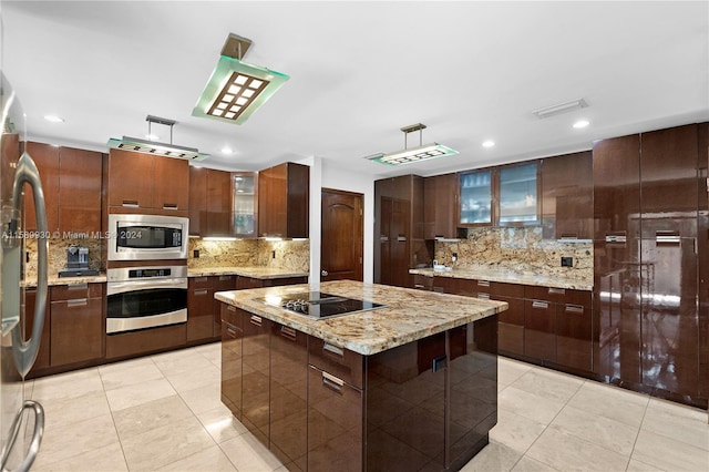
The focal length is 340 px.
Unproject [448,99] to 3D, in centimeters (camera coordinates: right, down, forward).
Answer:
(71, -104, 258)

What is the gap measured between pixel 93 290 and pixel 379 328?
135 inches

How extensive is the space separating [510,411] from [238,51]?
10.6 feet

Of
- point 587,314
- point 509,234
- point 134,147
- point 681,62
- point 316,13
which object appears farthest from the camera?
point 509,234

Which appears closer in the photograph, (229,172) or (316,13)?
(316,13)

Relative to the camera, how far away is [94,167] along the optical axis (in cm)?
380

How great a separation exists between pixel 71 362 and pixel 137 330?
2.01ft

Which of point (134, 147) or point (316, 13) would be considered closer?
point (316, 13)

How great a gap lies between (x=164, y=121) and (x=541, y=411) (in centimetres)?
405

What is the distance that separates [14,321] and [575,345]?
4.09 m

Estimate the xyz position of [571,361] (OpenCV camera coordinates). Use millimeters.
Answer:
(2192, 1273, 3416)

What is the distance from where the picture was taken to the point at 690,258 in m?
2.83

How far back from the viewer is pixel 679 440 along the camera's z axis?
92.6 inches

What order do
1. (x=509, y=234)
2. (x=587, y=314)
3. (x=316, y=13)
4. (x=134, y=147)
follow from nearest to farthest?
(x=316, y=13)
(x=134, y=147)
(x=587, y=314)
(x=509, y=234)

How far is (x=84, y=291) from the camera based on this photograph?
3496mm

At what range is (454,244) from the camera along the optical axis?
17.1ft

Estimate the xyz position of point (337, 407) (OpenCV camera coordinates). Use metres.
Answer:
(-0.08, 0.80, 1.58)

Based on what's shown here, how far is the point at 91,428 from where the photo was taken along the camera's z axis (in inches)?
95.3

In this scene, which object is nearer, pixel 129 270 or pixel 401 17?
pixel 401 17

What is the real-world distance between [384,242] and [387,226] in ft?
0.83

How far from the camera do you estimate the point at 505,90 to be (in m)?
2.41

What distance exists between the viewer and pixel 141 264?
3.81 metres

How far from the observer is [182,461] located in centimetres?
207
